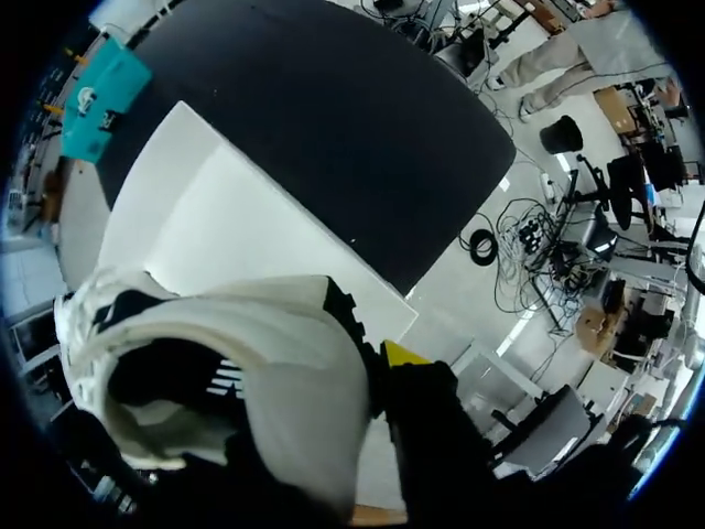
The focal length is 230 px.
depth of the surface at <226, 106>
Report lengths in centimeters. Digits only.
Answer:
30.2
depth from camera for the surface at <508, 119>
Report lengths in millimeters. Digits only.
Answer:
1082
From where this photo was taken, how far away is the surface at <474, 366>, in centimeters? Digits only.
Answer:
122.3
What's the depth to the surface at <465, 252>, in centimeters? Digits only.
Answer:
117.9
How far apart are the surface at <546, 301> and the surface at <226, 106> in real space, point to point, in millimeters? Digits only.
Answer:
1836
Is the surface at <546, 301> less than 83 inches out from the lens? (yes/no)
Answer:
yes
